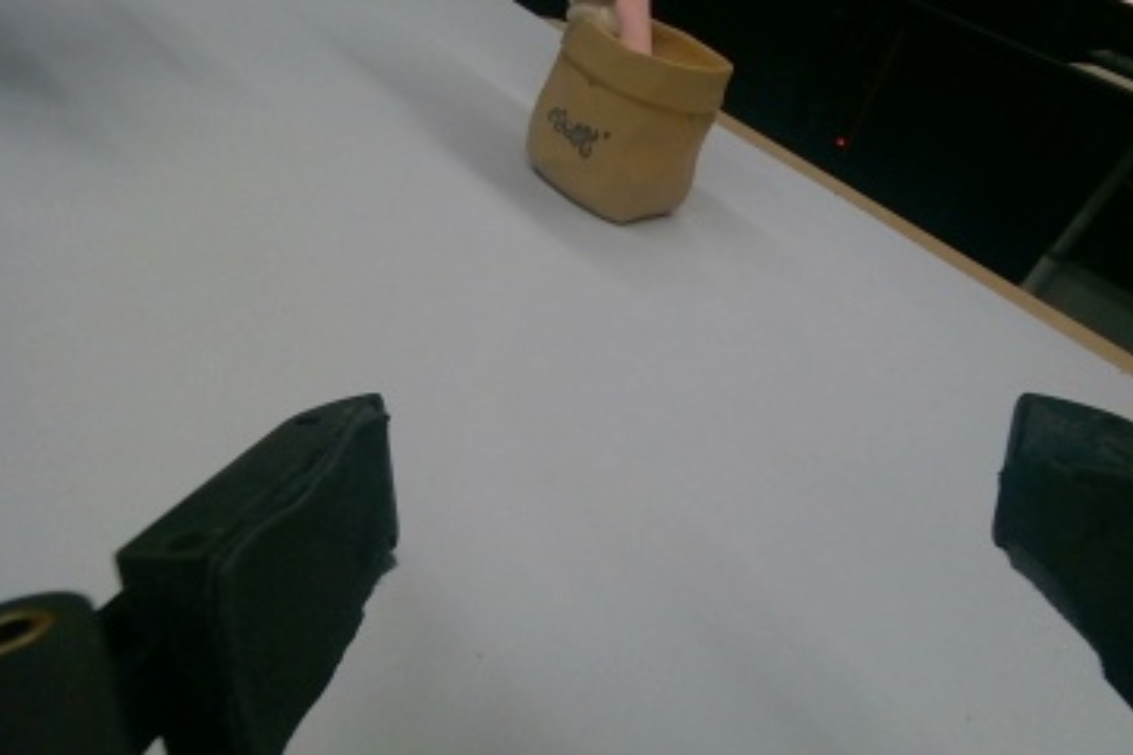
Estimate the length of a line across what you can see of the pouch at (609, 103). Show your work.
True span ~ 7.9 cm
Endpoints: (546, 81), (706, 138)
Span in pixels = sqrt((706 - 546)**2 + (138 - 81)**2) = 170 px
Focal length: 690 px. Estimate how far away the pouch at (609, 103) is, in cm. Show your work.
Depth = focal length * true span / span in pixels = 690 * 7.9 / 170 = 32.1 cm
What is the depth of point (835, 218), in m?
0.428
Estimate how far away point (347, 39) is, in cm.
41.5
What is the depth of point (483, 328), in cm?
23.5
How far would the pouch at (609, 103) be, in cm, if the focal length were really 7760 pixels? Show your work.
Depth = focal length * true span / span in pixels = 7760 * 7.9 / 170 = 360.6 cm
